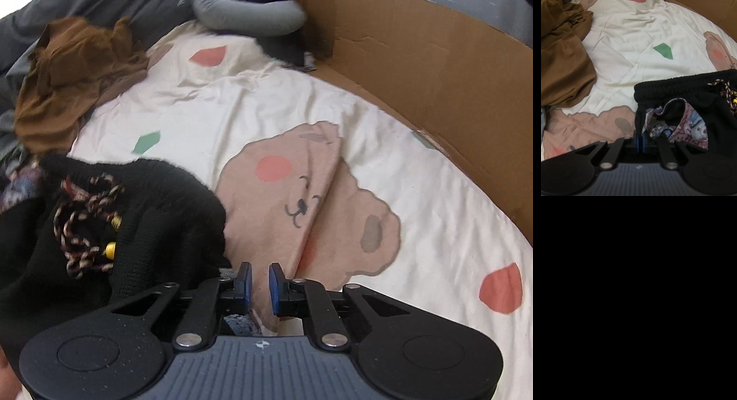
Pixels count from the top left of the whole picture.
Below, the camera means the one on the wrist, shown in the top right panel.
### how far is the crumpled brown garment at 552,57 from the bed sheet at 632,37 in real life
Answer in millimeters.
~191 millimeters

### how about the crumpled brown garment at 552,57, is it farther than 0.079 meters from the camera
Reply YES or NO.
YES

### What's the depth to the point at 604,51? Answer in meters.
It's 0.223 meters away.

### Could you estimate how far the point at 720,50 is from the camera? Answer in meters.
I'd say 0.278 meters.

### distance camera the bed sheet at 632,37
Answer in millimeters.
Depth: 247 millimeters.

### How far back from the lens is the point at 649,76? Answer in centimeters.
Around 21.9 centimeters.

